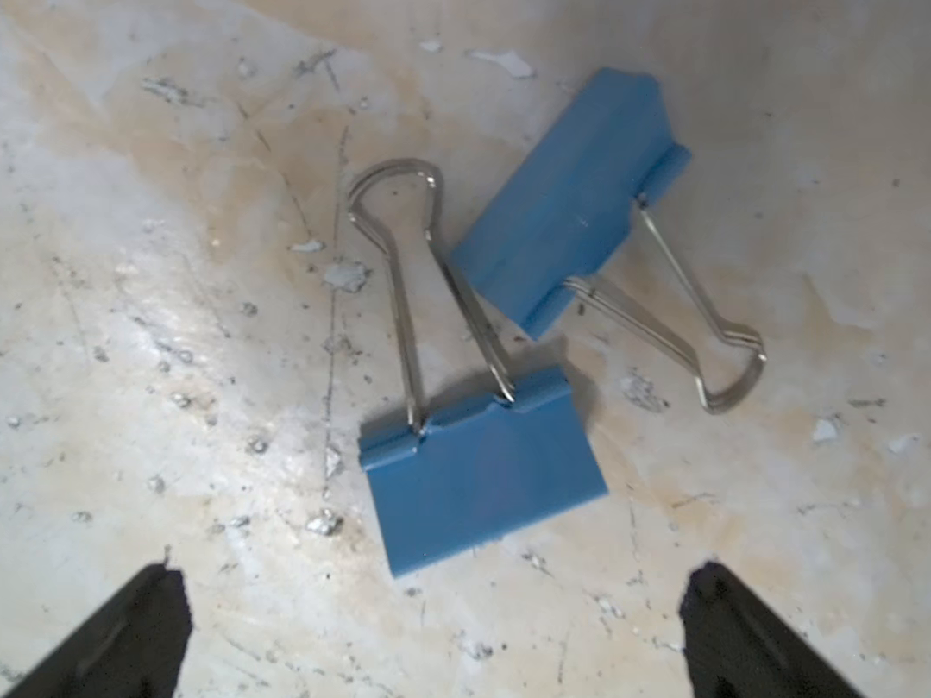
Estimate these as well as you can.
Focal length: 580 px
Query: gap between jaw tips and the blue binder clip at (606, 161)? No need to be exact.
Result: The fingertips are 0.08 m from the blue binder clip at (606, 161).
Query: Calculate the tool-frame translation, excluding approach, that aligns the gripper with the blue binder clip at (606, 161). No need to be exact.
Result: The sideways and vertical offset from the gripper's axis to the blue binder clip at (606, 161) is 0.03 m to the right and 0.05 m up.
